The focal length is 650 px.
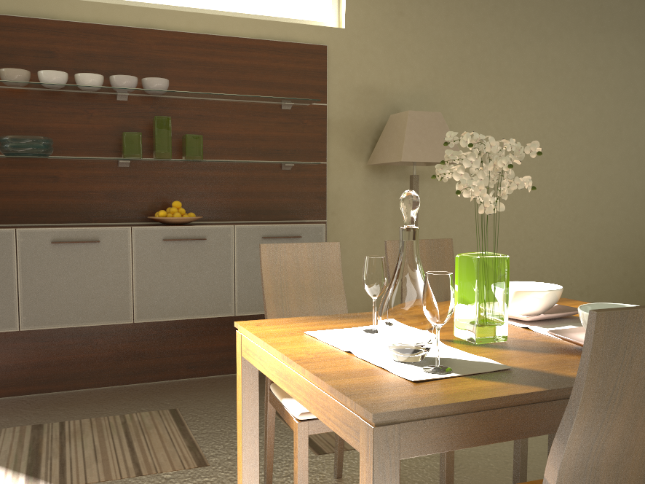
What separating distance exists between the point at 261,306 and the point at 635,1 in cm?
423

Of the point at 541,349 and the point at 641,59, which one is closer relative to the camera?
the point at 541,349

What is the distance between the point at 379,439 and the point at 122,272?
2795mm

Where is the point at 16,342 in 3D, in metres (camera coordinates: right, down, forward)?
(-1.85, 0.60, 3.84)

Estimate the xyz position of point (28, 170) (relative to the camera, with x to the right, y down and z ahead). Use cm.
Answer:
(-175, -43, 381)

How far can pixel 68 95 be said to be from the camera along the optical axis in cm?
387

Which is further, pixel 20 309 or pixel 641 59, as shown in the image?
pixel 641 59

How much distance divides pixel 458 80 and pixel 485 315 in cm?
353

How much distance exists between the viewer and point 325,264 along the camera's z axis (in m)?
2.71

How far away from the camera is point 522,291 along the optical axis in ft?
7.00

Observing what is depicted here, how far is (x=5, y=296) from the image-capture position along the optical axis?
11.5 feet

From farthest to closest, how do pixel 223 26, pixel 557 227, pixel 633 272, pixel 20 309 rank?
1. pixel 633 272
2. pixel 557 227
3. pixel 223 26
4. pixel 20 309

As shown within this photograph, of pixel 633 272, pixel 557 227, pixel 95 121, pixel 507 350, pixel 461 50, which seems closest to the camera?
pixel 507 350

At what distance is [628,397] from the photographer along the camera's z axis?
1.15 meters

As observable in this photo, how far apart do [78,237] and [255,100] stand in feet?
4.71

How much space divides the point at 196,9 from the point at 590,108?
3351mm

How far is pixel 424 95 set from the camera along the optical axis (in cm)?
488

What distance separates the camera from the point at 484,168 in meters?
1.89

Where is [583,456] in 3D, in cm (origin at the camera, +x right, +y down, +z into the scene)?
(47, 39, 117)

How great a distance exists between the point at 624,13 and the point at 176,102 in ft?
12.9

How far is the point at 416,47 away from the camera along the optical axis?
482 centimetres

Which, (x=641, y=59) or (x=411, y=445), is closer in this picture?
(x=411, y=445)

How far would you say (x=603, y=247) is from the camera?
18.6ft
